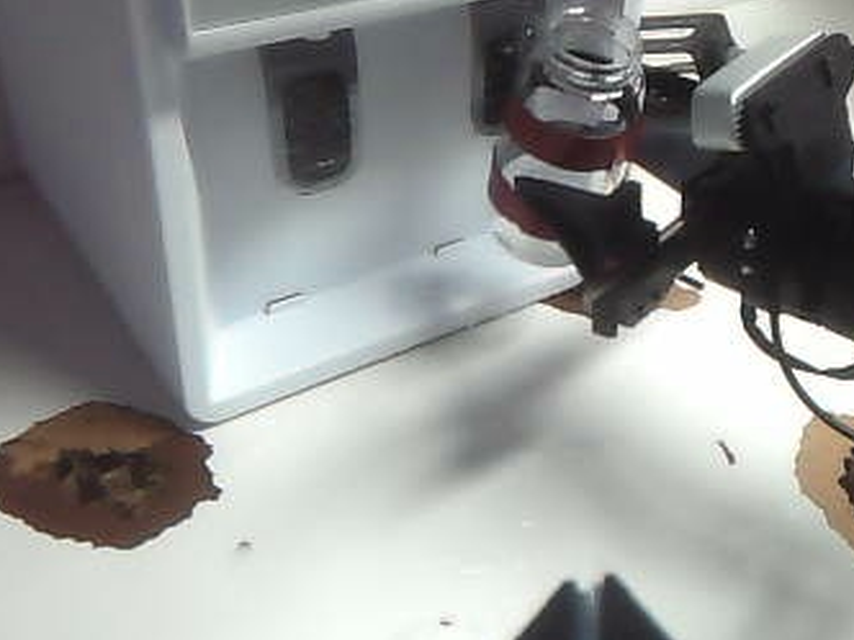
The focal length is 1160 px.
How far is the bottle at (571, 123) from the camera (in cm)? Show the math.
Physical size ≈ 12.2 cm
Edges: (529, 261), (607, 11)
Apparent size = sqrt((607 - 529)^2 + (261 - 11)^2) = 262 px
Distance from the camera = focal length * physical size / apparent size = 1160 * 12.2 / 262 = 54.0 cm
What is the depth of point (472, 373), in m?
0.623
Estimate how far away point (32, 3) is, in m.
0.553
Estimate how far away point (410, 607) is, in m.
0.515
